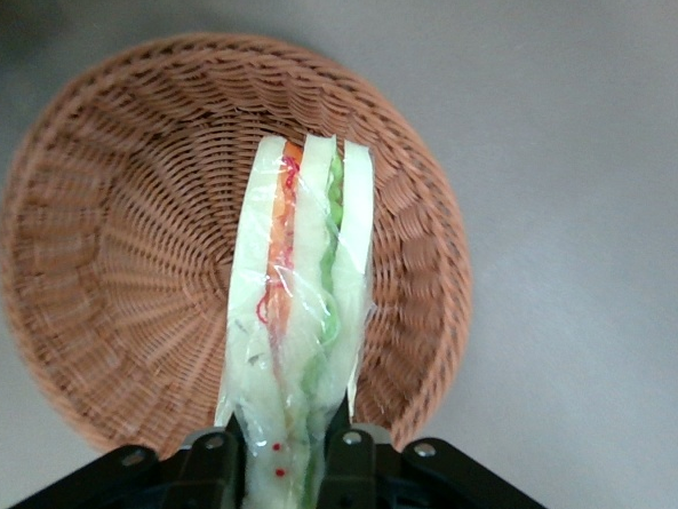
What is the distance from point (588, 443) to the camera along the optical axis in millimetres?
316

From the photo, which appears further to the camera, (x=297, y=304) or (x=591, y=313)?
(x=591, y=313)

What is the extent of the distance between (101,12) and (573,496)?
1.571 ft

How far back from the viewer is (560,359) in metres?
0.306

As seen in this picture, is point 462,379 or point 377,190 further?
point 462,379

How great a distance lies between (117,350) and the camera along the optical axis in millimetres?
324

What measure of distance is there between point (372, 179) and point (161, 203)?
202mm

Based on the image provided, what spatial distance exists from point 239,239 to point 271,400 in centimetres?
4.8

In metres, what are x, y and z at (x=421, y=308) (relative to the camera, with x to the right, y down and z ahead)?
(0.051, 0.033, 0.274)

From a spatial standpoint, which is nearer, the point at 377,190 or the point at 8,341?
the point at 377,190

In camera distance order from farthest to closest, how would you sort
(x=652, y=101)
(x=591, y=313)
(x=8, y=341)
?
(x=8, y=341)
(x=591, y=313)
(x=652, y=101)

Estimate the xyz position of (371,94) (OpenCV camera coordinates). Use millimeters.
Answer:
(17, -84, 234)

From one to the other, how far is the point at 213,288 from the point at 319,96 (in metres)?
0.149

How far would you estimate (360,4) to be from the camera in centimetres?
27.5

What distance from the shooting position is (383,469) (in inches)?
4.24

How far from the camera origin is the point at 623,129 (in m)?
0.271

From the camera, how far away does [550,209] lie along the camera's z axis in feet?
0.940

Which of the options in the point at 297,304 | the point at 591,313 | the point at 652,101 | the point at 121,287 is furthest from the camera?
the point at 121,287

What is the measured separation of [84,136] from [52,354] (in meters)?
0.145

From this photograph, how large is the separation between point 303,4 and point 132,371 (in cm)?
27.8

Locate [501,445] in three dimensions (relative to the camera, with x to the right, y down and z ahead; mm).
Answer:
(121, 143, 325)

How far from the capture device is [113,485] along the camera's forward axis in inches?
3.85

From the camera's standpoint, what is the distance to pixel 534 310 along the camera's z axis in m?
0.301
